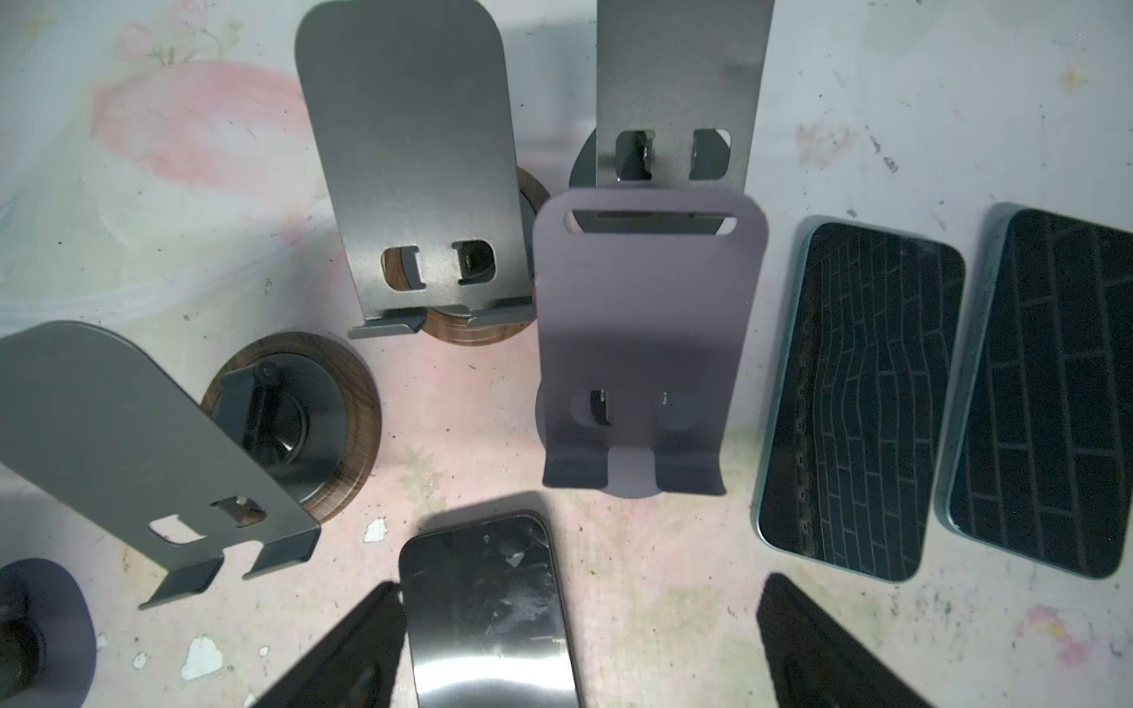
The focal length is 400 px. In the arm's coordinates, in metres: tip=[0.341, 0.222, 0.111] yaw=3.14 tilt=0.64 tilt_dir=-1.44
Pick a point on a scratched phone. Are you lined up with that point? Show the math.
Scratched phone: pixel (490, 647)
Spot straight below the gripper: (591, 518)
Offset right in the image ≈ -0.047 m
Offset up in the image ≈ -0.052 m
Image right, in the arm's axes = (cos(yaw), sin(yaw)) = (cos(3.14), sin(3.14)) = (-1.000, 0.002)
Image up, in the arm's axes = (-sin(yaw), cos(yaw)) = (-0.002, -1.000)
Move = offset right × image right + offset up × image up = -0.047 × (-1.000, 0.002) + (-0.052) × (-0.002, -1.000) = (0.047, 0.052) m
Goal = tip + move = (0.341, 0.222) + (0.047, 0.052) = (0.388, 0.274) m
Distance to move = √(0.047² + 0.052²) = 0.070 m
Lined up (within 0.02 m)? 0.070 ≥ 0.02, so no
